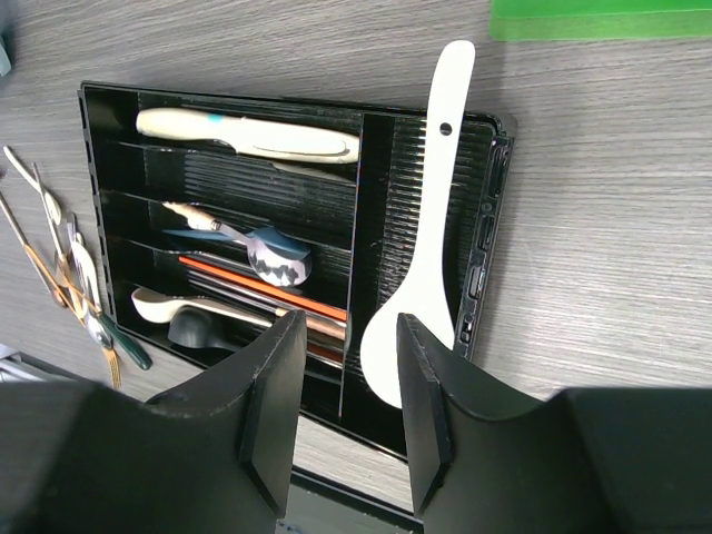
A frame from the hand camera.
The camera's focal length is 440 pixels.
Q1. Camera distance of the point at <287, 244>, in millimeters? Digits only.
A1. 300

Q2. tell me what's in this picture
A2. a black gripper is over a black divided tray of utensils, including a big white spoon, with more cutlery piled on the grey wood-look surface to the left.

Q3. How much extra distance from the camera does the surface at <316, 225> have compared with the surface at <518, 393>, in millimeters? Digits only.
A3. 239

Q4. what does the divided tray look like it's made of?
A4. it looks like shiny black plastic.

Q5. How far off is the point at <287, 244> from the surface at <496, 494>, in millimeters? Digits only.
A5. 259

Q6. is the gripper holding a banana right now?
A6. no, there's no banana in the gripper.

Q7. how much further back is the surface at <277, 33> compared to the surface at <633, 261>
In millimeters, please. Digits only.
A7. 61

